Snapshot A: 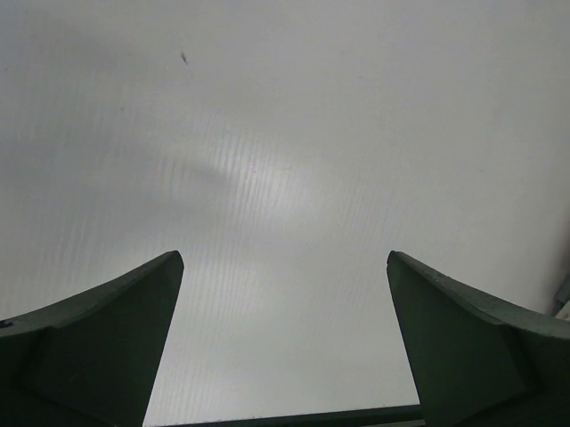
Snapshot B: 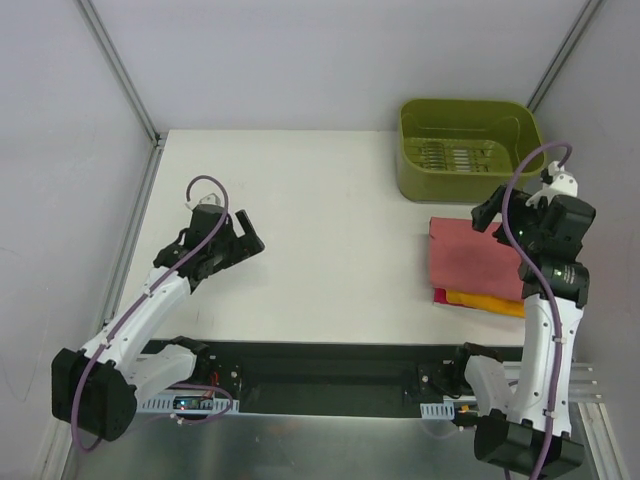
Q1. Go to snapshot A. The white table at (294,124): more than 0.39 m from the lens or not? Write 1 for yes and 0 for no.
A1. 0

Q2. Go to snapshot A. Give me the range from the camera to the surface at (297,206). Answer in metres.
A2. 0.275 m

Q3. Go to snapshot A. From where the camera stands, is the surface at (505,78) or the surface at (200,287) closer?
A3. the surface at (200,287)

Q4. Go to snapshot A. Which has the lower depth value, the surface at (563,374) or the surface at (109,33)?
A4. the surface at (563,374)

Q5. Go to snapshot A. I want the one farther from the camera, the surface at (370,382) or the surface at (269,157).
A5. the surface at (370,382)

